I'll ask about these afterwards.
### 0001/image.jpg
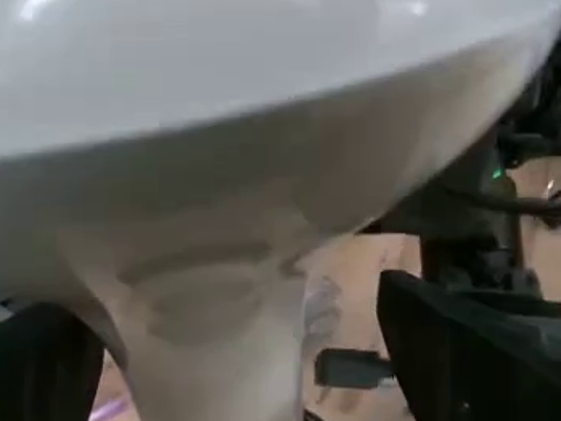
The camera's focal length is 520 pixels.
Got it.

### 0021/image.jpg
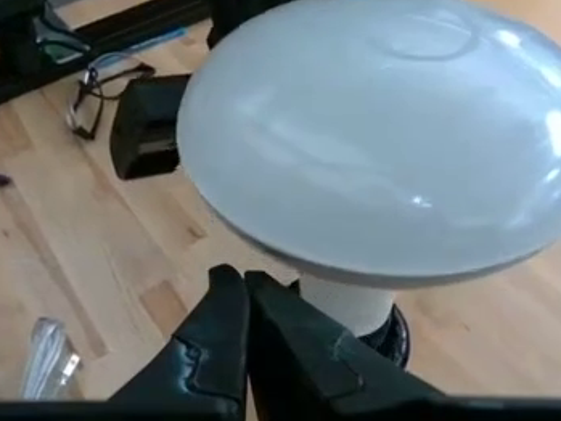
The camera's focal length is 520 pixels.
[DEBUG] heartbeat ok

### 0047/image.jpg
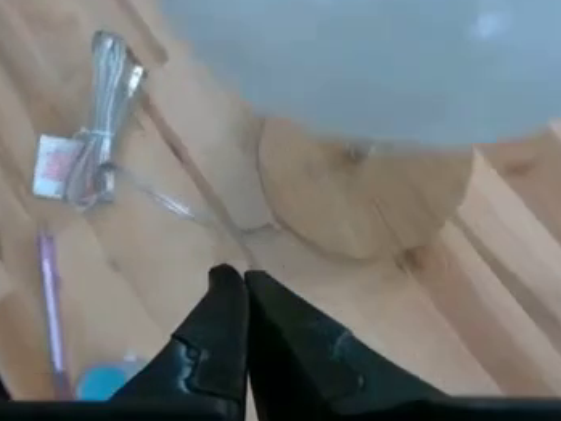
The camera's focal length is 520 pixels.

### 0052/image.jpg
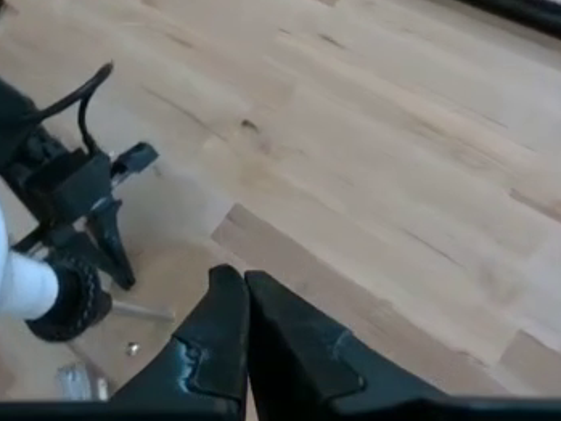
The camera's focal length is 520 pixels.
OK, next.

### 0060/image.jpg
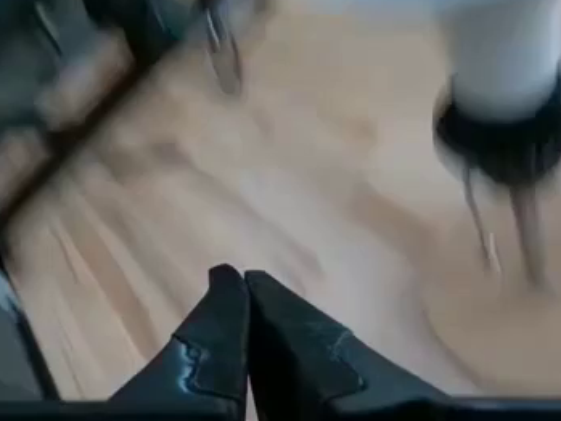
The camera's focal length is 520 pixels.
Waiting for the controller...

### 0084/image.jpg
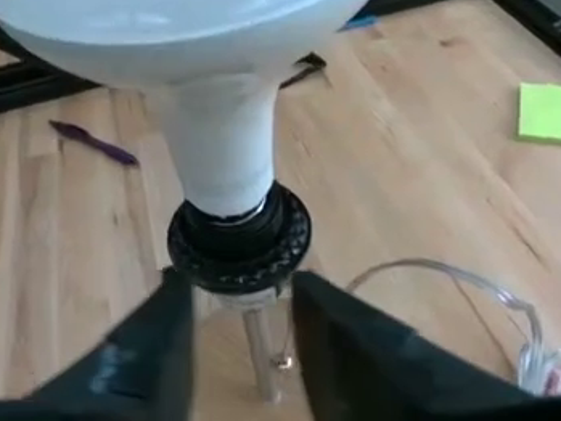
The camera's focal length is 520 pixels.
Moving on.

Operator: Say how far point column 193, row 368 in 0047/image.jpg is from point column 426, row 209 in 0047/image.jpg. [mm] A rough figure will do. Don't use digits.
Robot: Three hundred thirty-eight millimetres
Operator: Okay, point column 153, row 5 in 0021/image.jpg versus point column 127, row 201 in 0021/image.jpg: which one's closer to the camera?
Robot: Point column 127, row 201 in 0021/image.jpg
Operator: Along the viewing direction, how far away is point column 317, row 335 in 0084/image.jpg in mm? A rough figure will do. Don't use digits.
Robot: Ninety millimetres
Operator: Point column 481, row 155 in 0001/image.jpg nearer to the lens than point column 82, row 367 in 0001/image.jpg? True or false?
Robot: False
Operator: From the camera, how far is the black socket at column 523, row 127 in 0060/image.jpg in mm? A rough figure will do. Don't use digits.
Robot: Two hundred seventy millimetres
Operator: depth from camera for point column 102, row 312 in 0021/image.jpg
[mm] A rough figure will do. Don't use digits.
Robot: Four hundred thirty-five millimetres
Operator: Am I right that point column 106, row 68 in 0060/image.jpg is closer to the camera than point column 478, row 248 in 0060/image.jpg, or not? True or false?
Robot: False
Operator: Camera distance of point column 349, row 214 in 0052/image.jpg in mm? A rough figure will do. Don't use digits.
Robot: Four hundred eighty-two millimetres
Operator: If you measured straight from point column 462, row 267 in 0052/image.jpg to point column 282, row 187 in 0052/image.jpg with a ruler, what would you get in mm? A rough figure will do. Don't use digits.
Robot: One hundred sixty-eight millimetres
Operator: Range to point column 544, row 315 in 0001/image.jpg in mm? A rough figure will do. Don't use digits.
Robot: Two hundred sixty-one millimetres
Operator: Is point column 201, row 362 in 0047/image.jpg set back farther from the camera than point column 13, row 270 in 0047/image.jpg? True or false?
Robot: False
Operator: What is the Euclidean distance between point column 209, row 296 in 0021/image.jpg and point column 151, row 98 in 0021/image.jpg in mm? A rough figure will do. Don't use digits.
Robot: One hundred eleven millimetres
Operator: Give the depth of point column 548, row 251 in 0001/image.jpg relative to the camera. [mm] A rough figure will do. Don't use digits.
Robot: Four hundred ninety-two millimetres
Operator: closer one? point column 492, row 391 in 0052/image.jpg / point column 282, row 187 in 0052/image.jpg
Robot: Point column 492, row 391 in 0052/image.jpg
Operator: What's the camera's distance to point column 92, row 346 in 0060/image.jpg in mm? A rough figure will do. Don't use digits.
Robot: Five hundred sixteen millimetres
